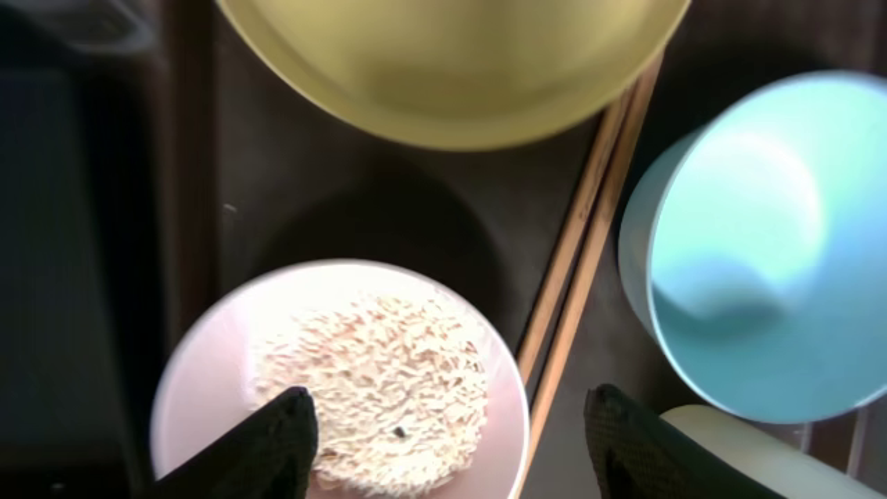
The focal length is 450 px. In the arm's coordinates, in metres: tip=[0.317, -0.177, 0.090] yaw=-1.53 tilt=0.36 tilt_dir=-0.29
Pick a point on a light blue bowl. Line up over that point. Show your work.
Light blue bowl: pixel (753, 236)
Going straight down, the gripper lands at: (420, 312)
Offset right in the image ≈ 0.147 m
Offset up in the image ≈ 0.029 m
Image right, in the arm's axes = (cos(yaw), sin(yaw)) = (cos(-1.53), sin(-1.53)) = (0.041, -0.999)
Image up, in the arm's axes = (-sin(yaw), cos(yaw)) = (0.999, 0.041)
Move = offset right × image right + offset up × image up = 0.147 × (0.041, -0.999) + 0.029 × (0.999, 0.041) = (0.035, -0.146) m
Target = tip + move = (0.317, -0.177) + (0.035, -0.146) = (0.352, -0.323) m
Distance to move = √(0.035² + (-0.146)²) = 0.150 m
Already lined up (within 0.02 m)? 0.150 ≥ 0.02, so no
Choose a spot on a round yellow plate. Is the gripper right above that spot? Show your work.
Round yellow plate: pixel (463, 75)
Going straight down, the gripper lands at: (420, 312)
Offset right in the image ≈ 0.018 m
Offset up in the image ≈ 0.092 m
Image right, in the arm's axes = (cos(yaw), sin(yaw)) = (cos(-1.53), sin(-1.53)) = (0.041, -0.999)
Image up, in the arm's axes = (-sin(yaw), cos(yaw)) = (0.999, 0.041)
Move = offset right × image right + offset up × image up = 0.018 × (0.041, -0.999) + 0.092 × (0.999, 0.041) = (0.093, -0.014) m
Target = tip + move = (0.317, -0.177) + (0.093, -0.014) = (0.410, -0.191) m
Distance to move = √(0.093² + (-0.014)²) = 0.094 m
Lined up (within 0.02 m)? 0.094 ≥ 0.02, so no
